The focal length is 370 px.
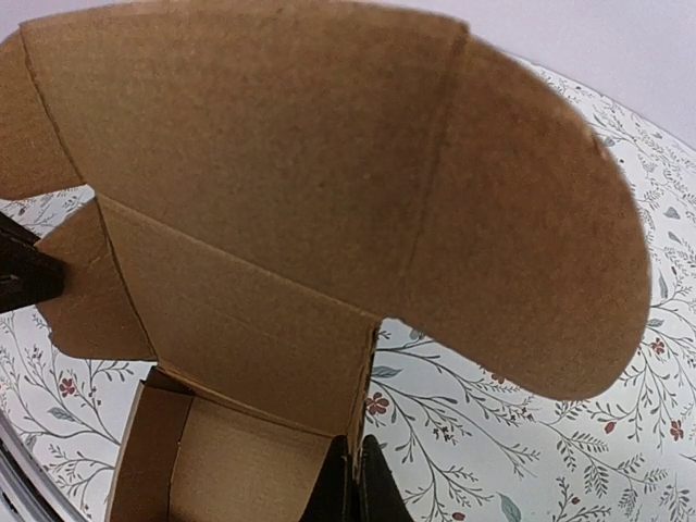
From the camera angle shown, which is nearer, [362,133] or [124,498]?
[362,133]

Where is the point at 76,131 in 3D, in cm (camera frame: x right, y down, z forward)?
(-7.3, -3.4, 7.7)

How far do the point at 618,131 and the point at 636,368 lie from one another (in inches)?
12.89

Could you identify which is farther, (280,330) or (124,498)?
(124,498)

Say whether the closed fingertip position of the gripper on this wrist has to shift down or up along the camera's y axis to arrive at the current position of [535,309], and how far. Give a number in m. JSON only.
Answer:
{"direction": "up", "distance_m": 0.044}

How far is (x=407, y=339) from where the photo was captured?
247 millimetres

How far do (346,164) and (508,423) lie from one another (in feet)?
0.754

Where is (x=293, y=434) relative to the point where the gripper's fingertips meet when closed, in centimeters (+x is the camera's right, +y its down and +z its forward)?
(-3.3, 4.7, 10.0)

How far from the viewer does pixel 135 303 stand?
5.09 inches

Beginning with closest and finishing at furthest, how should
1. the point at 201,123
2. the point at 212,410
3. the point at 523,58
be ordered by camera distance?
the point at 201,123, the point at 212,410, the point at 523,58

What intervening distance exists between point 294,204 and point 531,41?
56.1 centimetres

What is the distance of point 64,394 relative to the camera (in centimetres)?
21.4

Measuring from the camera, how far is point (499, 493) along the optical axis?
19.2 cm

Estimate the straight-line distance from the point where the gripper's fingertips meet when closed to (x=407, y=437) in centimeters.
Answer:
13.9

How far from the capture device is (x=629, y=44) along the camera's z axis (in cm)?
35.1

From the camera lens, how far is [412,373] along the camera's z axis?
23.5 cm

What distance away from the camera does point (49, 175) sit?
9.0 centimetres

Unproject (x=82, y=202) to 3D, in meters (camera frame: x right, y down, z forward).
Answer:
(-0.273, -0.057, 0.308)

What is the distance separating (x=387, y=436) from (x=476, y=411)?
6.1cm

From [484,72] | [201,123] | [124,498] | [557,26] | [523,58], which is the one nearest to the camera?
[484,72]

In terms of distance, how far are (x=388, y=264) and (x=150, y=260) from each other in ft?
0.258

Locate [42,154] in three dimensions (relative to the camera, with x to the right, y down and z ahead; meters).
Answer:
(-0.094, -0.032, 0.084)

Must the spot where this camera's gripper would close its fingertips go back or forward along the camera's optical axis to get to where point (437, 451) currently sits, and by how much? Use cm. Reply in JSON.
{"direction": "forward", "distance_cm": 11.5}

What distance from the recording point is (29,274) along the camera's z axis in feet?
0.310

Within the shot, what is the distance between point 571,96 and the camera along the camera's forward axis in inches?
16.43

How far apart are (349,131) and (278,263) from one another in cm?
3.7

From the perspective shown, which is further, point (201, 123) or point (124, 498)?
point (124, 498)
